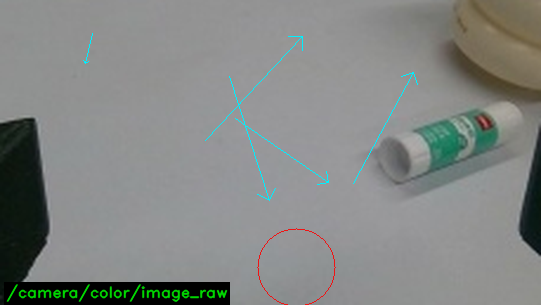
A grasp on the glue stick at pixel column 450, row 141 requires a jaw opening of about 2.5 centimeters.
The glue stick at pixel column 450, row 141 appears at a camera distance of 28.4 centimeters.
